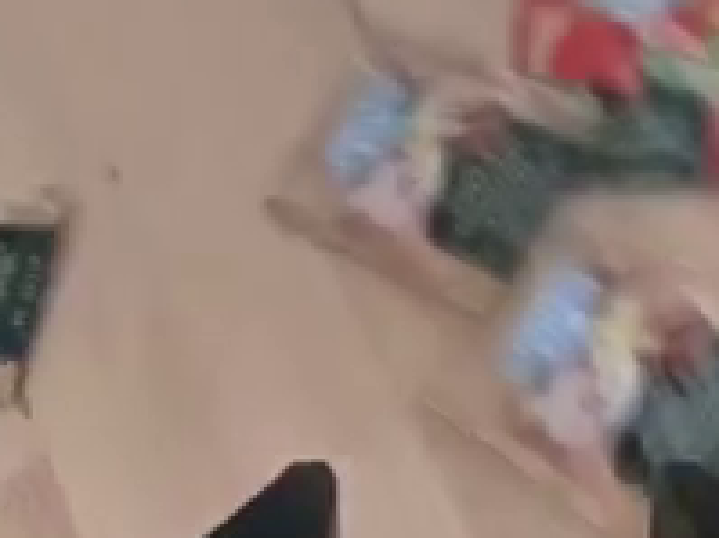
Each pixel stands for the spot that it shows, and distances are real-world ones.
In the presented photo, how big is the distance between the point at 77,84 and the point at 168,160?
0.047 m

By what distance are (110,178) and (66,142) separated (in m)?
0.022

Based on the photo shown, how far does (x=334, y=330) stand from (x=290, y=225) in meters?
0.036

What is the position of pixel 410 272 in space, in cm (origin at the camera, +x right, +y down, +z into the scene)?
(1.4, 0.1, 31.6)

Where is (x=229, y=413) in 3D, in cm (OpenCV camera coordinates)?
(-3.4, 3.9, 31.4)

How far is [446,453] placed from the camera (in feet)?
0.958

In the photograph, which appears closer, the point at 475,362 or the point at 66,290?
the point at 475,362

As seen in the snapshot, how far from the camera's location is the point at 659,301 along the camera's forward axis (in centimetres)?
29.2

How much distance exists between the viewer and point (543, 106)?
32.4 cm

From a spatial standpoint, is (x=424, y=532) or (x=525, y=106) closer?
(x=424, y=532)

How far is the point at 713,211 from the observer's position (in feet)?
0.976

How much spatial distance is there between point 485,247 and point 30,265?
13.6cm

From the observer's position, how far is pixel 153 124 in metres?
0.362

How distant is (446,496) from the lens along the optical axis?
0.288 metres

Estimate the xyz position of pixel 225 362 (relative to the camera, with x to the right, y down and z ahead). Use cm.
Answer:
(-3.6, 2.6, 32.1)

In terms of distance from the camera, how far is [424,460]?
29.3cm

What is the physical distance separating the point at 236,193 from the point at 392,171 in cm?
4.6

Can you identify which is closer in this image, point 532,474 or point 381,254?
point 532,474

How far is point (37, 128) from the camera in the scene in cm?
37.5

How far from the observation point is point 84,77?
0.377 meters

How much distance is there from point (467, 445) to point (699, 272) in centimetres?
7.3
